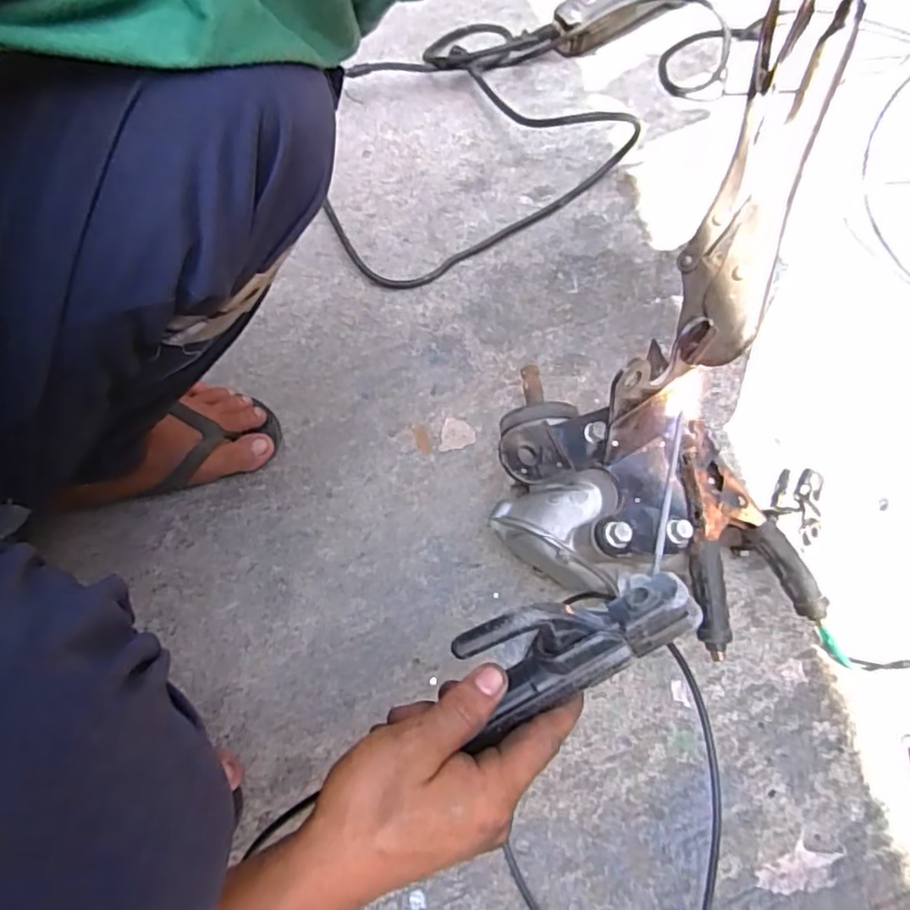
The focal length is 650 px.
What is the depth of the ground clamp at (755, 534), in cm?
46.9
